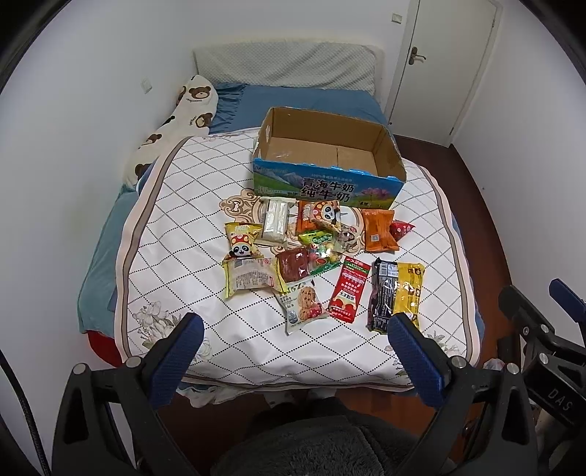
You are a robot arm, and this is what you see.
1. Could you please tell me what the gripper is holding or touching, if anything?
Nothing that can be seen.
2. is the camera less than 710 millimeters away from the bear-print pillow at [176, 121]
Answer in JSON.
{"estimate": false}
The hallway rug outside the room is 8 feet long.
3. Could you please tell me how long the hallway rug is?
The hallway rug is 8 feet long.
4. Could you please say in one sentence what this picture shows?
A robot with dark arms faces a bed in a small room, where assorted packaged snacks and an open cardboard box are laid out on a quilted white cover.
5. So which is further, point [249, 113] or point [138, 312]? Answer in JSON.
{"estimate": "point [249, 113]"}
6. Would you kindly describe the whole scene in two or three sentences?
The view looks down on a bed with a white quilted cover over blue bedding, set between pale walls with a closed white door at the back right. Colorful snack packets are spread across the middle of the bed in front of an open box with a blue printed outside. Dark robot arms with blue parts reach in from the bottom and right edges.
